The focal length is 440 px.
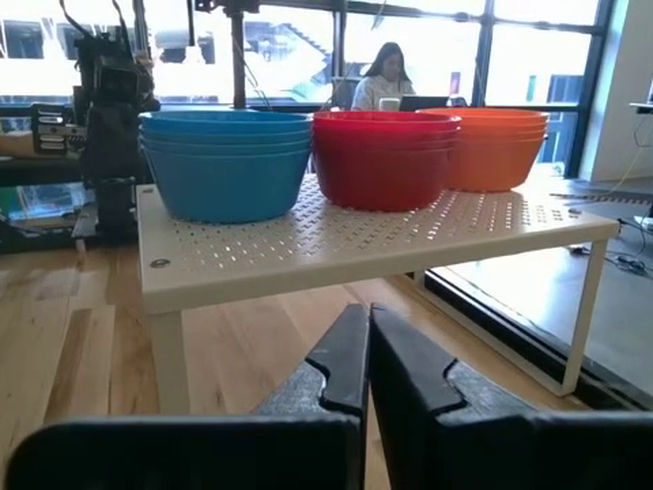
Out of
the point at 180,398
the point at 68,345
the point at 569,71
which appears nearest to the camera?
the point at 180,398

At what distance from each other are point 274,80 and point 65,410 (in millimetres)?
3389

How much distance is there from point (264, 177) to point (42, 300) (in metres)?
0.387

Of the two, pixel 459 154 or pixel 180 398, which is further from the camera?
pixel 459 154

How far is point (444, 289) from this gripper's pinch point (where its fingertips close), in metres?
0.426

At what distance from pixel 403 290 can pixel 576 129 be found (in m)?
4.903

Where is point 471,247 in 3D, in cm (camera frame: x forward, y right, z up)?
(26.1, 8.6, -0.1)

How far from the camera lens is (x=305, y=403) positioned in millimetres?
60

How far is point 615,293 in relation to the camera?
2.386 m

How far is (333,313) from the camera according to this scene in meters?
0.486

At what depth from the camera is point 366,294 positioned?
532mm

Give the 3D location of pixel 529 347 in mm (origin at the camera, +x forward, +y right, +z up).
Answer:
(399, 185, -93)

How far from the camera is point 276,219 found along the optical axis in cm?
30.0

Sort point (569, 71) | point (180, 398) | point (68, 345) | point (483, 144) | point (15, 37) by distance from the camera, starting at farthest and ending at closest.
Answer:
point (569, 71)
point (15, 37)
point (68, 345)
point (483, 144)
point (180, 398)

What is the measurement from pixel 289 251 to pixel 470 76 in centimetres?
423.1

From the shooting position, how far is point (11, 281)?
21.71 inches

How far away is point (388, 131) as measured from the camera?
0.285m

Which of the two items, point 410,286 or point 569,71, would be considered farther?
point 569,71

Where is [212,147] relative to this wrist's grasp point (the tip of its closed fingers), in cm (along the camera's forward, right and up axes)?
(13.6, -7.4, 7.3)

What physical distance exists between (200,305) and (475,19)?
4.316 metres

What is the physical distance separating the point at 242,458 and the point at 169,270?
19.5 cm

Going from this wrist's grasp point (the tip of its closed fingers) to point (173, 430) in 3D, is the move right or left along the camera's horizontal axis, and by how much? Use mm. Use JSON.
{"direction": "left", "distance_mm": 23}

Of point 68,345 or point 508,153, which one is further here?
point 68,345

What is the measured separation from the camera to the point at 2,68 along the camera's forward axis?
255.8 cm

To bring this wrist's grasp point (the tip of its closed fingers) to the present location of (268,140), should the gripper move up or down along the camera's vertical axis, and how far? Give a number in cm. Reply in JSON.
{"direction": "up", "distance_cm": 8.0}

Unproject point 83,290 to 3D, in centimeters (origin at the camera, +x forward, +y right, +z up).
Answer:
(53.1, -29.2, -5.5)

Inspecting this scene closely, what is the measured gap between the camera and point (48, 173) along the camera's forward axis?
100.8 cm
